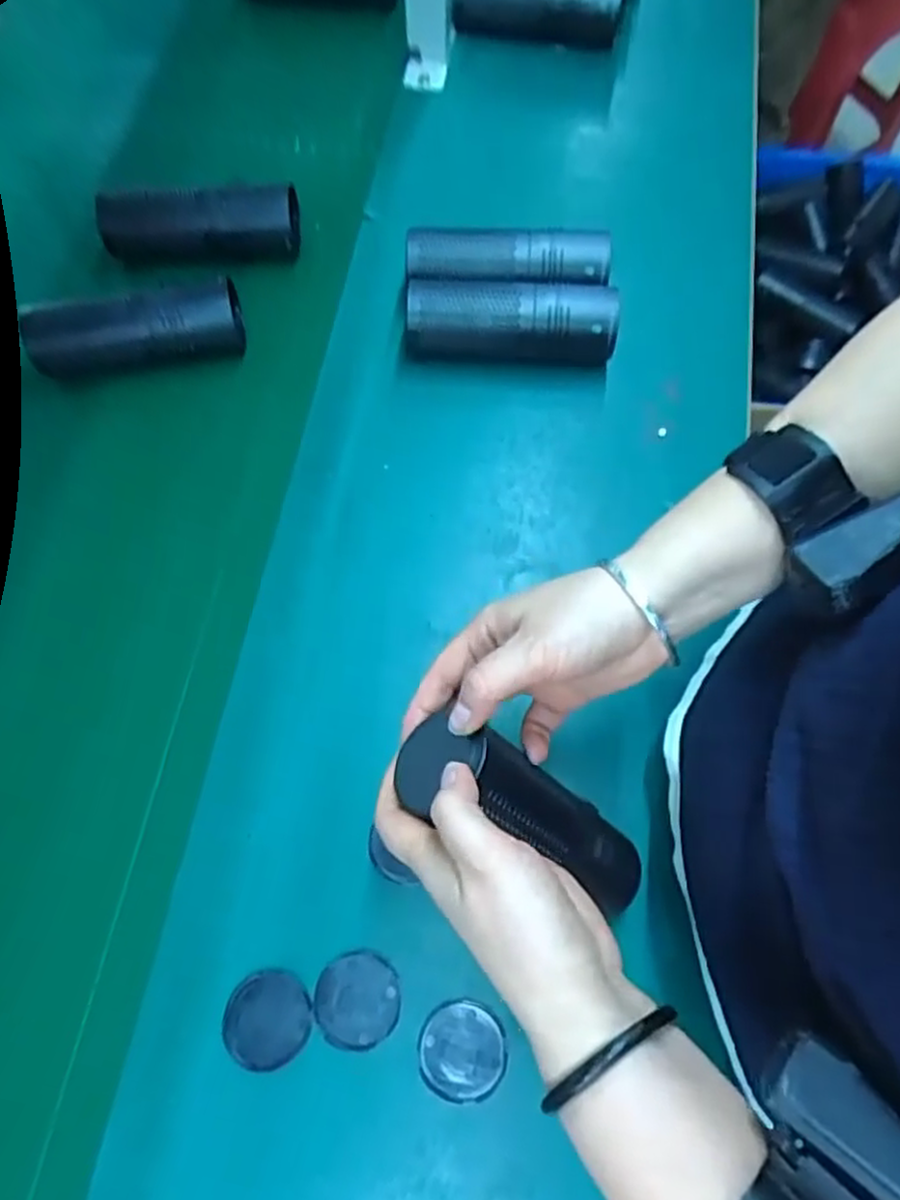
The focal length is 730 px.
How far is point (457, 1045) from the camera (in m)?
0.421
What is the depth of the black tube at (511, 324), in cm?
57.9
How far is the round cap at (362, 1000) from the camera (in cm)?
43.1
